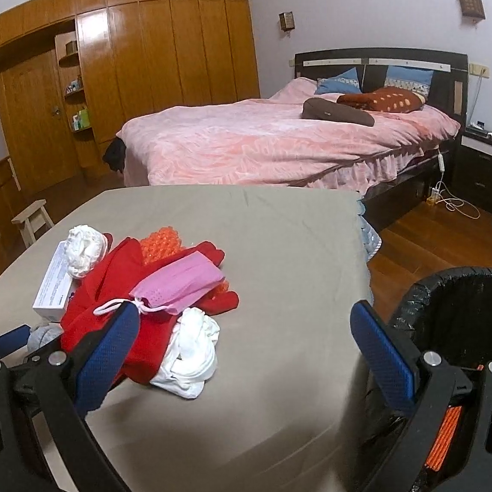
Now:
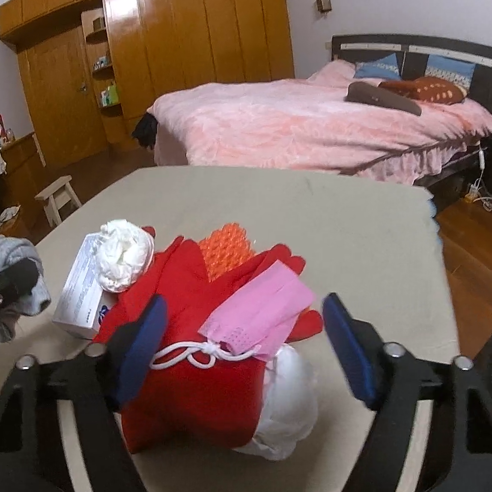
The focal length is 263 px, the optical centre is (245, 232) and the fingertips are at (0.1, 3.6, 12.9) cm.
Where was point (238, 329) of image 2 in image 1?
[154, 290]
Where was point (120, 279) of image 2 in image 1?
[82, 267]
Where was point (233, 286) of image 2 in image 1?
[159, 266]
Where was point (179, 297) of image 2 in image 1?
[120, 276]
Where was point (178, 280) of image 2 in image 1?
[122, 265]
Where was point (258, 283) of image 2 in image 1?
[177, 264]
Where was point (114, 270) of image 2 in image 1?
[78, 261]
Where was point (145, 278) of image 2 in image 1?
[99, 266]
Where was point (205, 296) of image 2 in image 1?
[139, 274]
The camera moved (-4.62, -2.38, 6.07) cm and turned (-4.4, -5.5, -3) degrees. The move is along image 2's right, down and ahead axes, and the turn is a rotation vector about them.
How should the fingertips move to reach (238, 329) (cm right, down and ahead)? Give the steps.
Same point in image 1: (154, 290)
Lens distortion: small
Without the rotation = (154, 290) rotated by (4.4, 5.5, 3) degrees = (180, 264)
Parallax in y = 264 - 329 = -65 px
Pixels from centre = 264 - 232 = 32 px
Depth = (focal length * move down - pixels from centre * move ahead) / parallax = (263 * (-2.38) - 32 * 6.07) / (-65) = (-625.94 - 194.24) / (-65) = -820.18 / (-65) = 12.6 cm
Right of the camera: about -0.3 cm
Down from the camera: about 4.9 cm
Offset = (right, down, depth) - fingertips = (-0.3, 4.9, 12.6) - (0.1, 3.6, 12.9) = (-0.4, 1.3, -0.3) cm
Between the fingers? maybe
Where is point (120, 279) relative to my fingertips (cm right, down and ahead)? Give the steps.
Same point in image 1: (82, 267)
Lens distortion: significant, but it mostly cancels in the depth
Without the rotation = (82, 267) rotated by (4.4, 5.5, 3) degrees = (115, 238)
Parallax in y = 238 - 279 = -41 px
Pixels from centre = 238 - 232 = 6 px
Depth = (focal length * move down - pixels from centre * move ahead) / parallax = (263 * (-2.38) - 6 * 6.07) / (-41) = (-625.94 - 36.42) / (-41) = -662.36 / (-41) = 16.2 cm
Right of the camera: about -8.5 cm
Down from the camera: about 3.1 cm
Offset = (right, down, depth) - fingertips = (-8.5, 3.1, 16.2) - (0.1, 3.6, 12.9) = (-8.6, -0.5, 3.3) cm
Between the fingers? no
